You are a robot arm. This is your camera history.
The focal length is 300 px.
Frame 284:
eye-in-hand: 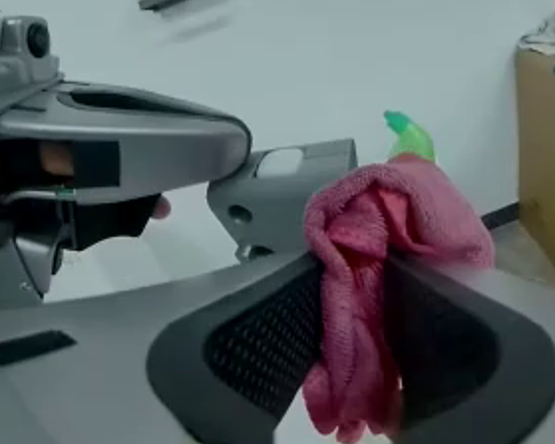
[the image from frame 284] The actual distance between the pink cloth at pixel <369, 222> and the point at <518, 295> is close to 51 millimeters.
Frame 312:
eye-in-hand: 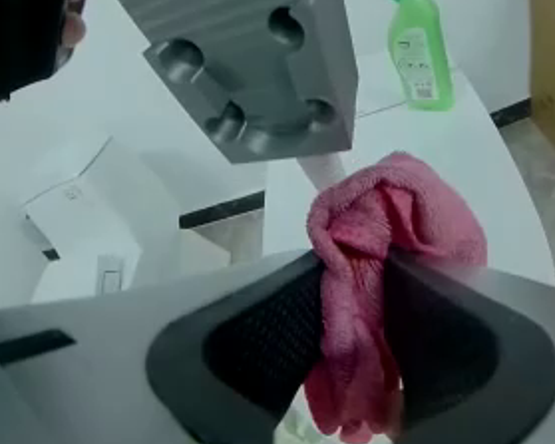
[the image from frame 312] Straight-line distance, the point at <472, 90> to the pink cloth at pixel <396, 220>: 443 millimeters.
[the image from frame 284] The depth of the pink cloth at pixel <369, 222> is 101 millimeters.
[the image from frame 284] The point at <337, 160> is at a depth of 129 millimeters.
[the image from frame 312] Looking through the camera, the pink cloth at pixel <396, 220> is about 99 millimeters away.
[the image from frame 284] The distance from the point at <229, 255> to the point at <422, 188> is 976 millimeters.
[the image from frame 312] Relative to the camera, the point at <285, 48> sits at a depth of 80 millimeters.
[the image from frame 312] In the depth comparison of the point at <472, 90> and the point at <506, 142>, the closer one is the point at <472, 90>.
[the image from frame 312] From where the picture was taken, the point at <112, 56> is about 683 millimeters away.
